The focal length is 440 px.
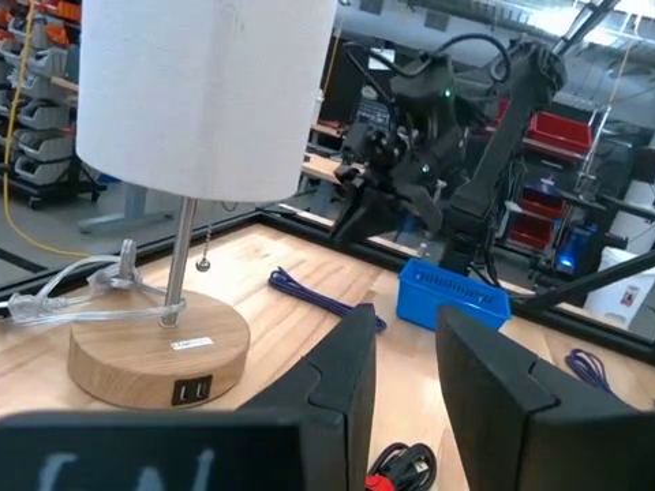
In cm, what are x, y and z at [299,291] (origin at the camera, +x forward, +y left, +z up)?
(57.9, 3.5, -5.9)

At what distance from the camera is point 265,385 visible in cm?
39.7

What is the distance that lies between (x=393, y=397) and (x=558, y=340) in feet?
1.266

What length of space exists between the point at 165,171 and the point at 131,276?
0.595ft

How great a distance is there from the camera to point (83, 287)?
456 mm

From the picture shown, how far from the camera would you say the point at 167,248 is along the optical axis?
609 mm

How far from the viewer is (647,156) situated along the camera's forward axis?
11.006 feet

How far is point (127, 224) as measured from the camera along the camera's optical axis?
2.900 meters

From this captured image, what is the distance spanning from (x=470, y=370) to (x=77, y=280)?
1.506ft

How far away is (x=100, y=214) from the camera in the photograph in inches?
118.42

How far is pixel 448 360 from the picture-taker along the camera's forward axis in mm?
89

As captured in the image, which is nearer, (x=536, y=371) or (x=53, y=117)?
(x=536, y=371)

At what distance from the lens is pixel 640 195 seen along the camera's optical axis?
3.560 meters

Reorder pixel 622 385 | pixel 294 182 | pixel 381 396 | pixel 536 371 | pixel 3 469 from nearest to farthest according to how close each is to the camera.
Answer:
pixel 3 469 → pixel 536 371 → pixel 294 182 → pixel 381 396 → pixel 622 385

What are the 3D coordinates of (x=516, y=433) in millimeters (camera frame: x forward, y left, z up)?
(59, -26, -26)

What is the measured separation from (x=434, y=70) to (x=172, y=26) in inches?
12.35

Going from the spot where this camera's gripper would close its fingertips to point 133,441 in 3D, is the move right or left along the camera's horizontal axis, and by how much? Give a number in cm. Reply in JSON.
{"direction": "left", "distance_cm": 3.6}

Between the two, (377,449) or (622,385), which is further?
(622,385)

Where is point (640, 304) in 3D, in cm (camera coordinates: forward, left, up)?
(332.0, -252.5, -47.9)

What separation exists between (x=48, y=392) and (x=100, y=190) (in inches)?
129.05

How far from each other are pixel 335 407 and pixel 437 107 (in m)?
0.478

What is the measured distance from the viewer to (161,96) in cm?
26.4

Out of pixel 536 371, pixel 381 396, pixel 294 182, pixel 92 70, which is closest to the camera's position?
pixel 536 371

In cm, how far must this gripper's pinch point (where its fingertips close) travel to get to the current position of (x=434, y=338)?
48.1

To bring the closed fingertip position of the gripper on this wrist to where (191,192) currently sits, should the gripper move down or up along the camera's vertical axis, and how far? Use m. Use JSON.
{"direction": "up", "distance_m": 0.052}

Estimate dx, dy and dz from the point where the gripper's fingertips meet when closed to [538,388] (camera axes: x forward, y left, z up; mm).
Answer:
(-47, -10, -1)
